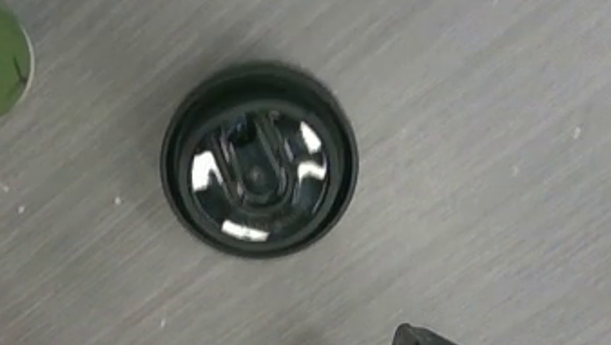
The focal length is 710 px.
Set the gripper width for the lid at x=258, y=162: how wide is it? Round it. Tell me briefly.
I'd say 8 centimeters.
From this vantage point, how far off is the lid at x=258, y=162? Round it. Tell me briefly.
I'd estimate 31 centimeters.
